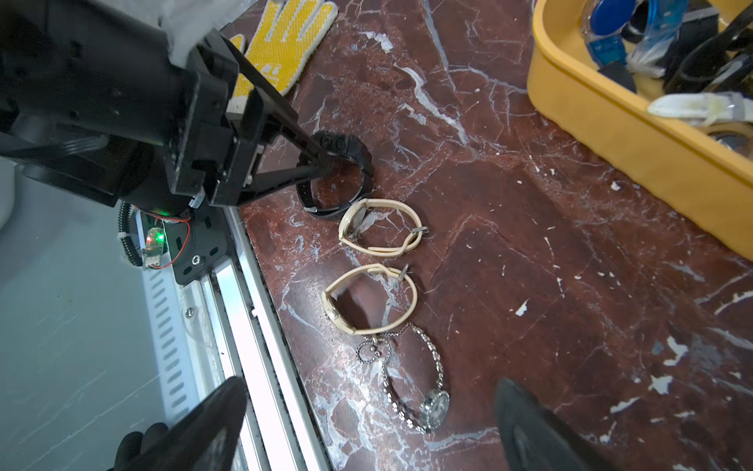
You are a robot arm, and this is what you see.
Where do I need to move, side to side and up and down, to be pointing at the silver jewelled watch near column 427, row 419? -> Right 4.2 centimetres, down 10.9 centimetres
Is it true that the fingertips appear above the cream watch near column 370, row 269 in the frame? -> No
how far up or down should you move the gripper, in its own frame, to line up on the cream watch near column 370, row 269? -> Down 3.4 centimetres
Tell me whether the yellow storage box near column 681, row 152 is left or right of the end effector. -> Right
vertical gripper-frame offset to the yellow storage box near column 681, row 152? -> Up 6.1 centimetres
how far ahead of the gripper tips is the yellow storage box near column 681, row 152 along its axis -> 9.4 centimetres
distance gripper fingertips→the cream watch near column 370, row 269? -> 13.0 centimetres
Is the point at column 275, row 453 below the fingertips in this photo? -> Yes
